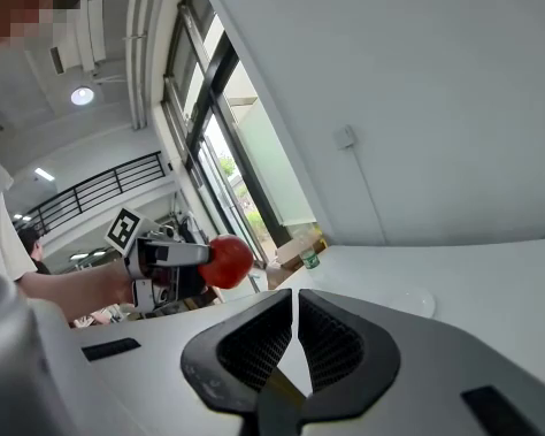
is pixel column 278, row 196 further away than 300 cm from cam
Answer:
No
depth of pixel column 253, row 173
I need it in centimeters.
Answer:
~180.6 cm
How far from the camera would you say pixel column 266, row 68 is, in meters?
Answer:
~0.790 m
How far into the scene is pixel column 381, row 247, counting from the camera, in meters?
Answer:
~0.641 m
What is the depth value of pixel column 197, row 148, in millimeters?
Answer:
~2778 mm
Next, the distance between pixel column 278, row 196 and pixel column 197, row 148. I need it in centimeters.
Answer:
~197.5 cm
